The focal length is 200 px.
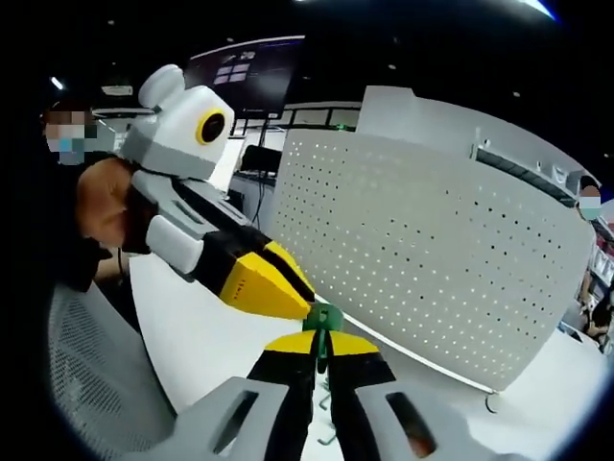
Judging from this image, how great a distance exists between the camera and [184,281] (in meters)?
0.377

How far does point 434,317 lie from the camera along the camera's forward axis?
291 millimetres

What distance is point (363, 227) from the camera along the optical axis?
0.368m

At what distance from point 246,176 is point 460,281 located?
283.6 cm

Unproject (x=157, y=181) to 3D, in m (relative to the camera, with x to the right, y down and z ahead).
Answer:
(-0.095, -0.032, 0.090)

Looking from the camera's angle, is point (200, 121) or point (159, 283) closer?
point (200, 121)

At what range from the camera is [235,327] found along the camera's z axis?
0.310m

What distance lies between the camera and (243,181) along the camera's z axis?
8.444ft

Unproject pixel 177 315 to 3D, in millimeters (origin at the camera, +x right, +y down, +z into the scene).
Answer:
(-257, 147, 284)

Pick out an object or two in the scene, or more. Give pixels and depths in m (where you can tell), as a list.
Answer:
- white perforated mounting plate (433, 259): 0.290 m
- grey mesh chair (87, 383)

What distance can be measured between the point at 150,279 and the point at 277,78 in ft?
2.229

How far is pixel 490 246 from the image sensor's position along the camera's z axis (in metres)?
0.225

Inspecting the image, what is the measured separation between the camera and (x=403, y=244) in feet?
1.054

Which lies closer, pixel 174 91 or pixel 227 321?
pixel 174 91

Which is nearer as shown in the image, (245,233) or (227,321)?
(245,233)

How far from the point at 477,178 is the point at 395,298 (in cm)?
24.9

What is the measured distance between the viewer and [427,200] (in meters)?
0.287

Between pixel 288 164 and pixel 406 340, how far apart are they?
473 millimetres
